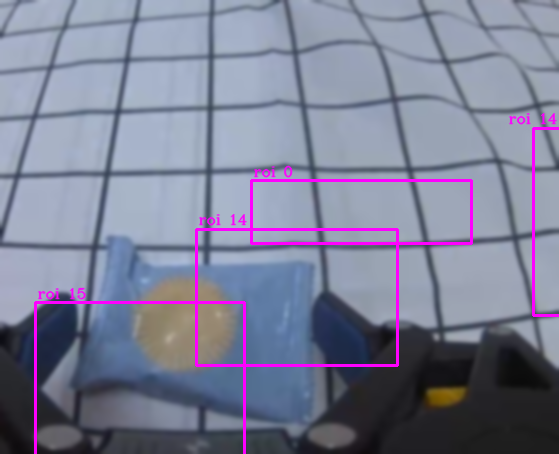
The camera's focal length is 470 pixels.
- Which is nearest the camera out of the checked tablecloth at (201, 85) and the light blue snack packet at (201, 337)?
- the light blue snack packet
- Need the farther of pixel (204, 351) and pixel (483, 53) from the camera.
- pixel (483, 53)
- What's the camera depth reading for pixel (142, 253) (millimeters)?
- 187 mm
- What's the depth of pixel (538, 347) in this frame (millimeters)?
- 177 mm
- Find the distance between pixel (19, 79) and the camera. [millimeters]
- 229 mm
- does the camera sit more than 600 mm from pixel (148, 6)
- no
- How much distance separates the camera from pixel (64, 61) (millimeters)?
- 236 mm
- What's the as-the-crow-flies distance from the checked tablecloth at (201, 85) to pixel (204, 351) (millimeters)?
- 139 mm
